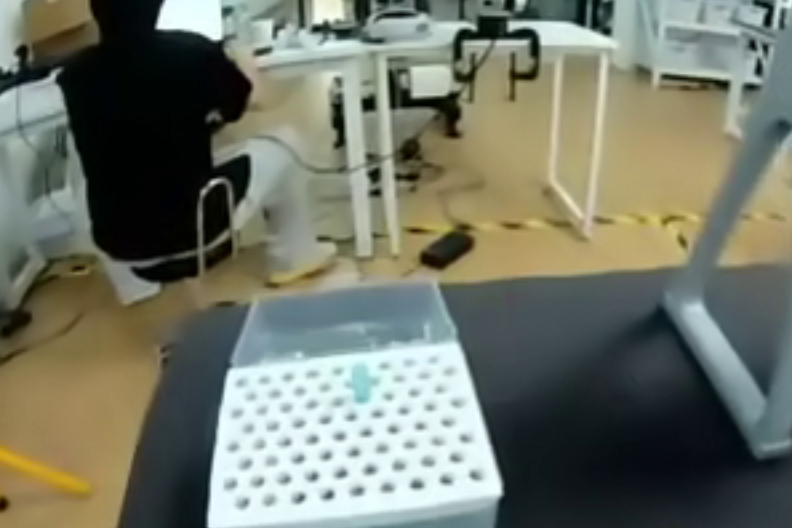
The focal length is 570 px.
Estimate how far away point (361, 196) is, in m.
1.795
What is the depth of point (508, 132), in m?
2.959
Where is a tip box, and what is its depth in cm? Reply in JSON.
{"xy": [356, 454], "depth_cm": 25.5}
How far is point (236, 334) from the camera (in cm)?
41.7
